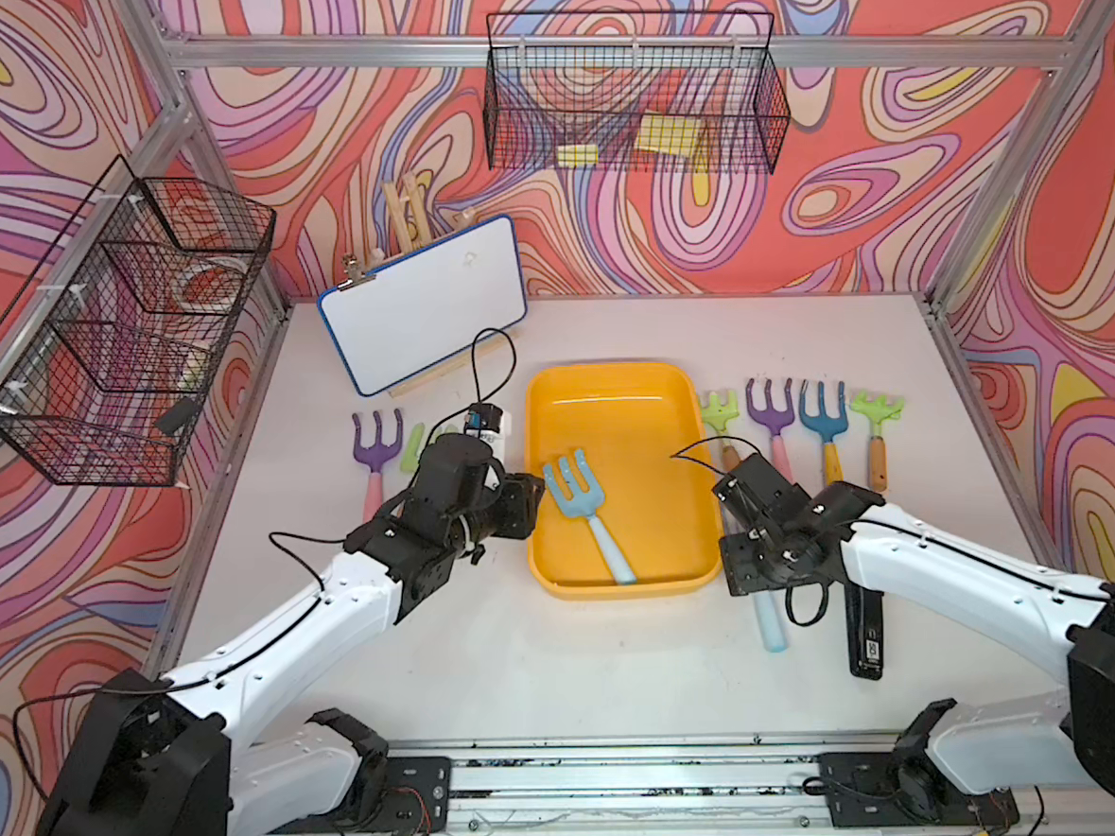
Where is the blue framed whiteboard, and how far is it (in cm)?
(400, 319), 93.3 cm
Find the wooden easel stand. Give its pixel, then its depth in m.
(406, 221), 0.928 m
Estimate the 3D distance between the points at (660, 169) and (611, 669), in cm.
72.2
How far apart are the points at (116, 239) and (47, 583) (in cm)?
38.1
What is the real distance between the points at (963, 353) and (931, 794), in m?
0.78
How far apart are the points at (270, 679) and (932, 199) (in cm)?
112.3
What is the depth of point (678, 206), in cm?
112.8
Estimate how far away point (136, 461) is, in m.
0.67
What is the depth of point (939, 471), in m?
1.00
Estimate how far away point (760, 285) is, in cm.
125.0
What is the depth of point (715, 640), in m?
0.85
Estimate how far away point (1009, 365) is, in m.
1.08
